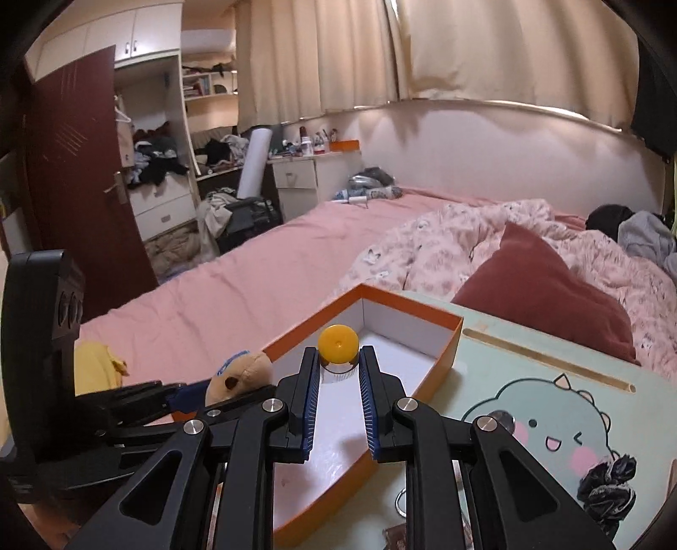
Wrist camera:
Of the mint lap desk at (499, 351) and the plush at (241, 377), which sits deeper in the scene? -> the mint lap desk
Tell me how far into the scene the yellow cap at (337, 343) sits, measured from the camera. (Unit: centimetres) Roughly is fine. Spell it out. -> eleven centimetres
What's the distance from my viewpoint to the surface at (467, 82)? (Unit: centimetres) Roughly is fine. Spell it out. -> eighty-five centimetres
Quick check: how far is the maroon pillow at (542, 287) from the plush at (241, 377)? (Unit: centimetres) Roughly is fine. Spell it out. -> thirty-eight centimetres
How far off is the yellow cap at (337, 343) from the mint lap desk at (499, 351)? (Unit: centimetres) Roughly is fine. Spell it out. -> twenty-five centimetres
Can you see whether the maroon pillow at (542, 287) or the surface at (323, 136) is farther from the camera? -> the surface at (323, 136)
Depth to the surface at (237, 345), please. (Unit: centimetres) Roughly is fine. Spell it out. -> fifty-three centimetres
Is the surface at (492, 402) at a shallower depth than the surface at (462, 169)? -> yes
